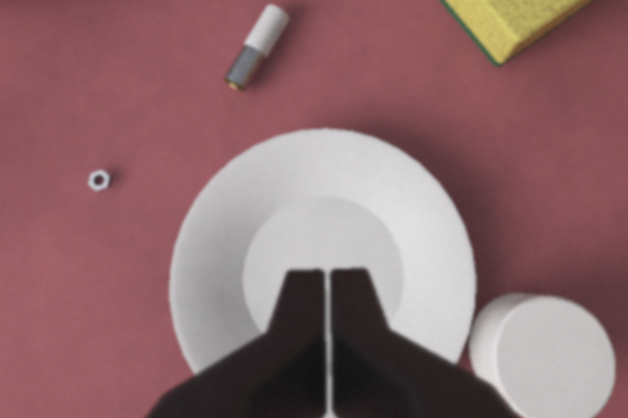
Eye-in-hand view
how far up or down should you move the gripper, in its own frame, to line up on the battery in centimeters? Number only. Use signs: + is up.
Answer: 5.7
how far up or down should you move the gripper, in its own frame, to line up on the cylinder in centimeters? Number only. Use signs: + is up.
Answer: -7.3
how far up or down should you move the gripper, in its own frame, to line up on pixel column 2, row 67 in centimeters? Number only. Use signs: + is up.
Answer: 4.6
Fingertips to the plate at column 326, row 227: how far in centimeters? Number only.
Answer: 15.2
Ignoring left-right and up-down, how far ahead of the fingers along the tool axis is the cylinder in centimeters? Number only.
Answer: 8.7
